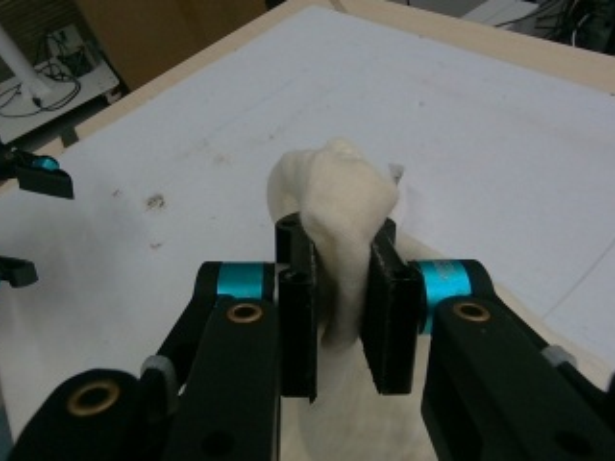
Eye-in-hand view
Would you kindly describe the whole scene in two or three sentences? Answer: A black robotic gripper with bright blue bands is pinching a bunched-up, cream-coloured cloth above a white tabletop. The table has a pale wooden edge and a few dark marks on its surface, and part of another black device is visible at the left. Cables and other equipment can be seen in the background.
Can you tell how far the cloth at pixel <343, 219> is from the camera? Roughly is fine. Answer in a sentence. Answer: The picture puts the cloth at pixel <343, 219> at a depth of 95 mm.
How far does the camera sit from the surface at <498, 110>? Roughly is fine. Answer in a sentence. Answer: The distance from the camera to the surface at <498, 110> is 363 mm.
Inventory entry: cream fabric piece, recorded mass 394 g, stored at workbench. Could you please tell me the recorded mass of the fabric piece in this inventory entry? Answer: The recorded mass is 394 g.
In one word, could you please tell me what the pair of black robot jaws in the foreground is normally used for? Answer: Gripping
